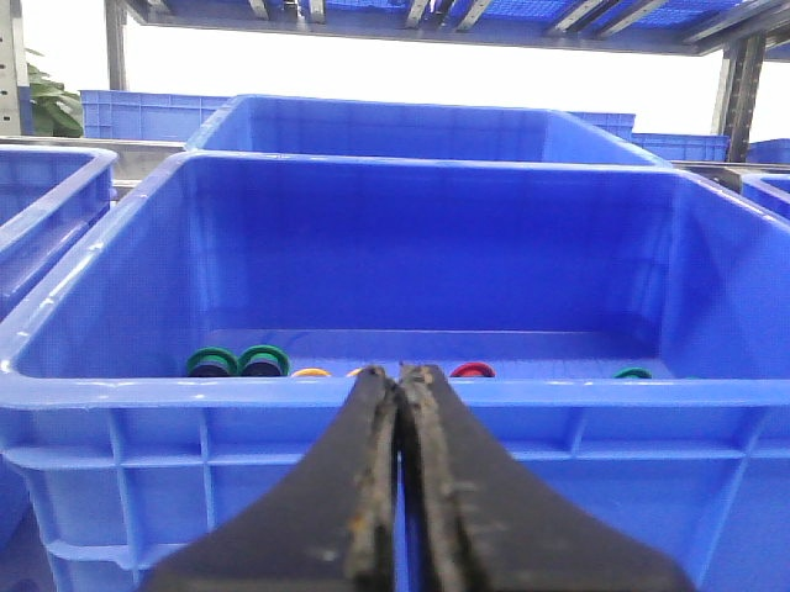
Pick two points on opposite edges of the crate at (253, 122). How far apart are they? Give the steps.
Actual size ≈ 43.5 cm
Edge pixels: (206, 121), (622, 140)
Size in pixels = √((622 - 206)² + (140 - 121)²) = 416 px
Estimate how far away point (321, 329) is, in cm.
54.6
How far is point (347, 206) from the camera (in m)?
0.499
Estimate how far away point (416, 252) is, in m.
0.523
